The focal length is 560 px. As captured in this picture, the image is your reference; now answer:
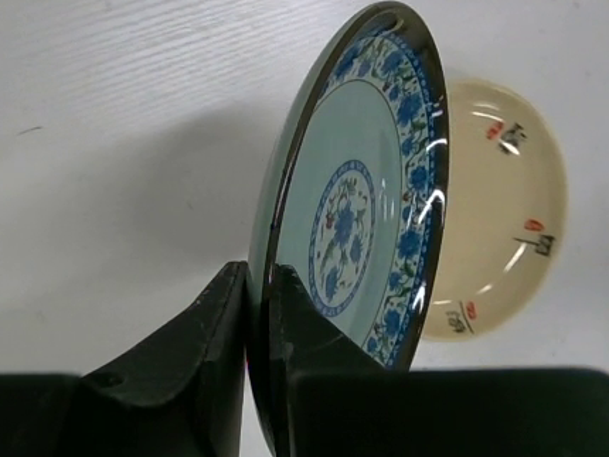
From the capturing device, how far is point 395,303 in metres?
0.218

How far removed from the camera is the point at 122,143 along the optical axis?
10.24 inches

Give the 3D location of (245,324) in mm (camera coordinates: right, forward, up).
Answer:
(-13, 125, -22)

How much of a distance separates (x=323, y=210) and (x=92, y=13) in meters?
0.162

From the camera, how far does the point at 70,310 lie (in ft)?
0.858

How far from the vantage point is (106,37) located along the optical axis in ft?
0.822

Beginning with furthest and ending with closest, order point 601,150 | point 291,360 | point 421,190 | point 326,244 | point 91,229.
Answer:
1. point 601,150
2. point 91,229
3. point 421,190
4. point 326,244
5. point 291,360

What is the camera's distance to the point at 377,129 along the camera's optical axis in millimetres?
185

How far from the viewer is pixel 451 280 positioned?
1.112ft

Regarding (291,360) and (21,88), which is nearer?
(291,360)

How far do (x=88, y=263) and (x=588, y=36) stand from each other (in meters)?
0.334

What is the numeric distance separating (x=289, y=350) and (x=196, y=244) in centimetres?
20.2

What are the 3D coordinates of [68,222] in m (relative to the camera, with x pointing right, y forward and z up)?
(-0.111, 0.256, 0.003)

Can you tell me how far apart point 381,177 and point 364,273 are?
3.5cm

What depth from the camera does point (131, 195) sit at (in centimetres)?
26.5

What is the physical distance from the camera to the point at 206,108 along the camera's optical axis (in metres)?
0.273

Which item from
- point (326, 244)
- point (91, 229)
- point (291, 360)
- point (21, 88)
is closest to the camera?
point (291, 360)

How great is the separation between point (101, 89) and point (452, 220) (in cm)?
20.9

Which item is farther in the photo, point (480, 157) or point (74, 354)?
point (480, 157)

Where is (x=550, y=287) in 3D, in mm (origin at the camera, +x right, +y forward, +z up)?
(164, 377, -40)

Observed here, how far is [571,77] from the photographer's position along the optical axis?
359 millimetres

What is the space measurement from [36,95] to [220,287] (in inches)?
6.92

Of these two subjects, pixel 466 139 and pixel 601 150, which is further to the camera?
pixel 601 150
